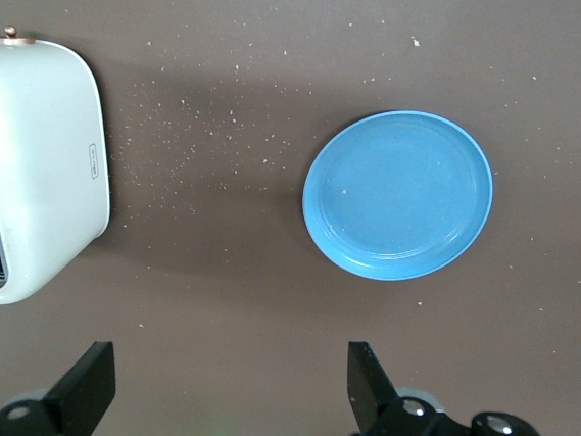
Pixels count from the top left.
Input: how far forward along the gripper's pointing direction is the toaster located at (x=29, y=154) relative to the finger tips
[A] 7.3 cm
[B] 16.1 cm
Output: B
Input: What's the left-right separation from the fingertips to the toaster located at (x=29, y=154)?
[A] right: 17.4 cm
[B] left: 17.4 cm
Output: B
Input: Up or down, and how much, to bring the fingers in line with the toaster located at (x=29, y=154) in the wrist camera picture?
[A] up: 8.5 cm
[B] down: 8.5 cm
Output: A
